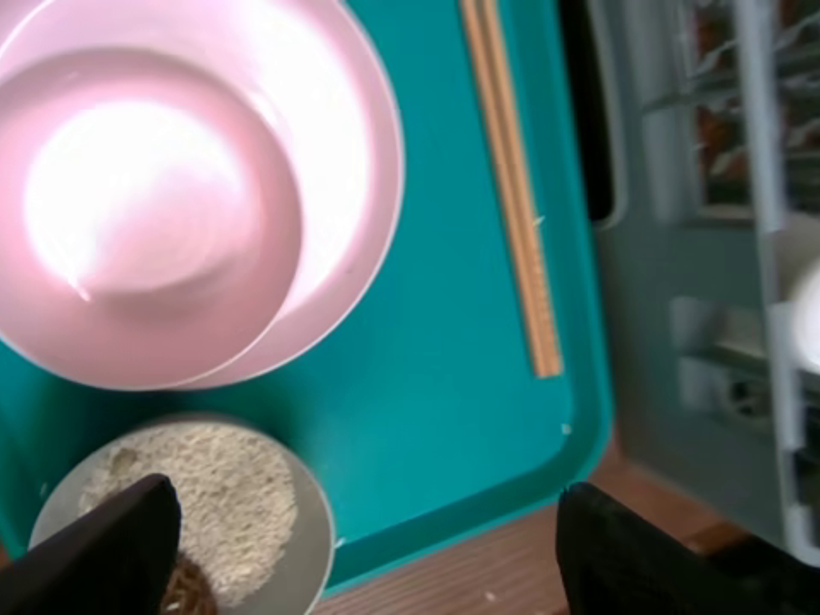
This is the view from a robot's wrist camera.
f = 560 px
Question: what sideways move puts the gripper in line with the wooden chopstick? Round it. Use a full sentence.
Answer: The arm's lateral step to align the jaws with the wooden chopstick is 10 centimetres to the right.

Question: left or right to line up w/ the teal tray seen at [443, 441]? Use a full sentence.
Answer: To bring the tool in line with the teal tray, nudge it right.

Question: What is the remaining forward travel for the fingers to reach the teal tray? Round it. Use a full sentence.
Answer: To be level with the teal tray, the gripper must still advance 17 centimetres.

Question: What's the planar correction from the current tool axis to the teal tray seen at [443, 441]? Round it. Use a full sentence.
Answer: The alignment correction needed for the teal tray seen at [443, 441] in the gripper's frame is 4 centimetres to the right and 12 centimetres down.

